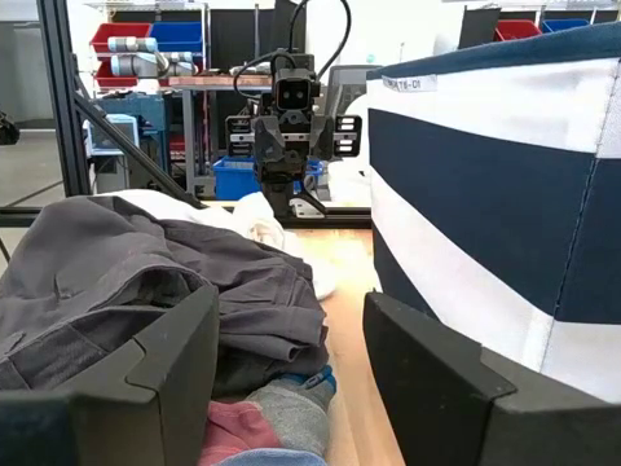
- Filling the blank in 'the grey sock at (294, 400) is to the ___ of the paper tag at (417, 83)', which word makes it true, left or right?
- left
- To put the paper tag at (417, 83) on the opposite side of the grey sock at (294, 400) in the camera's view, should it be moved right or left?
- left
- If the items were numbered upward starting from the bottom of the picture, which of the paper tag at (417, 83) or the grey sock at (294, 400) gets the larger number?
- the paper tag
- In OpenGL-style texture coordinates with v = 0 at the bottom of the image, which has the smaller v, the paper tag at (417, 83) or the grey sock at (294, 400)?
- the grey sock
